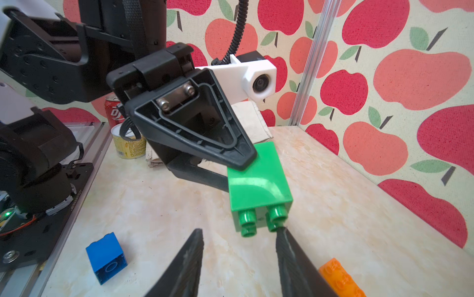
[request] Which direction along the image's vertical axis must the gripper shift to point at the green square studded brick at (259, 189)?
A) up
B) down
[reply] A)
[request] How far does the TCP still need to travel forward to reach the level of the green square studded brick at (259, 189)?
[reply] 0.3 inches
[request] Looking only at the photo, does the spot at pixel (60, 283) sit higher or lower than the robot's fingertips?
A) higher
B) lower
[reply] B)
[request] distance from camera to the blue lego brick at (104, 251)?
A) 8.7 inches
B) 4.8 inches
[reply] A)
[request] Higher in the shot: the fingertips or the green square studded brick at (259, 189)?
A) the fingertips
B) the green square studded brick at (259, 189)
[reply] B)
